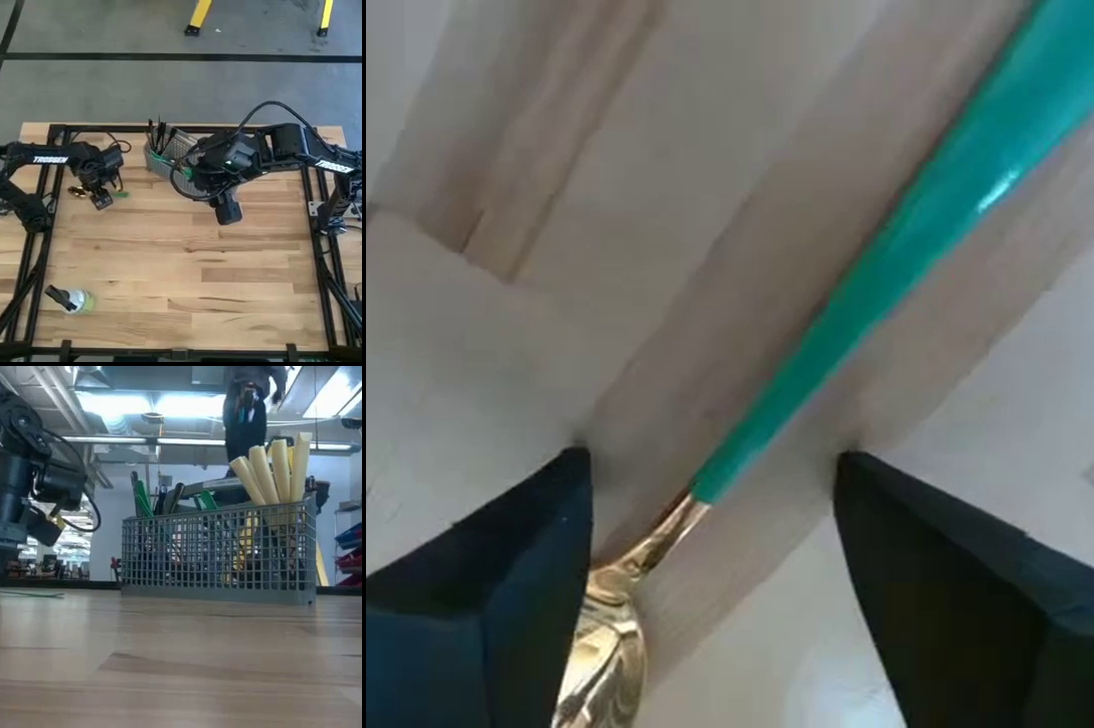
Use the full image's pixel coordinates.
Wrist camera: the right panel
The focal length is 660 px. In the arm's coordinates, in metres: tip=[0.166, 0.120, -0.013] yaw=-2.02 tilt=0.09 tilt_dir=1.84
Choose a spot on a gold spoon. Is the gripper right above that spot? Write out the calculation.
Gold spoon: at (611, 632)
Where the gripper would land: (721, 484)
Gap right in the picture ≈ -0.017 m
Gap up in the picture ≈ -0.024 m
Picture right, in the arm's axes = (cos(yaw), sin(yaw)) = (cos(-2.02), sin(-2.02)) = (-0.434, -0.901)
Picture up, in the arm's axes = (-sin(yaw), cos(yaw)) = (0.901, -0.434)
Move = gap right * picture right + gap up * picture up = -0.017 * (-0.434, -0.901) + (-0.024) * (0.901, -0.434) = (-0.014, 0.026) m
Goal = tip + move = (0.166, 0.120) + (-0.014, 0.026) = (0.152, 0.146) m
Length of the move = sqrt((-0.014)^2 + 0.026^2) = 0.030 m
Lined up (within 0.02 m)? 0.030 >= 0.02, so no
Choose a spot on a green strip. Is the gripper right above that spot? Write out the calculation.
Green strip: at (921, 223)
Where the gripper would land: (721, 484)
Gap right in the picture ≈ 0.023 m
Gap up in the picture ≈ 0.046 m
Picture right, in the arm's axes = (cos(yaw), sin(yaw)) = (cos(-2.02), sin(-2.02)) = (-0.434, -0.901)
Picture up, in the arm's axes = (-sin(yaw), cos(yaw)) = (0.901, -0.434)
Move = gap right * picture right + gap up * picture up = 0.023 * (-0.434, -0.901) + 0.046 * (0.901, -0.434) = (0.031, -0.041) m
Goal = tip + move = (0.166, 0.120) + (0.031, -0.041) = (0.197, 0.079) m
Length of the move = sqrt(0.031^2 + (-0.041)^2) = 0.051 m
Lined up (within 0.02 m)? 0.051 >= 0.02, so no
